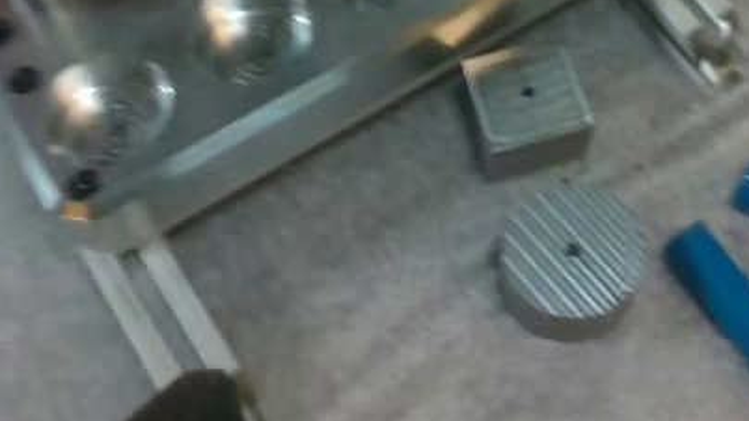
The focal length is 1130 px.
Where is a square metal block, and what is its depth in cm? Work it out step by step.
Location: (531, 116)
Endpoints: (518, 49), (542, 165)
Span in the image = √((542 - 518)² + (165 - 49)²) = 118 px
True span ≈ 4.4 cm
Distance = focal length × true span / span in the image = 1130 × 4.4 / 118 = 42.1 cm
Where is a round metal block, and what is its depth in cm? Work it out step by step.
Location: (572, 243)
Endpoints: (571, 185), (571, 339)
Span in the image = 339 - 185 = 154 px
True span ≈ 5.3 cm
Distance = focal length × true span / span in the image = 1130 × 5.3 / 154 = 38.9 cm
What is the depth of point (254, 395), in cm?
37.7
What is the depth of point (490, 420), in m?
0.385
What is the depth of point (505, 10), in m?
0.420
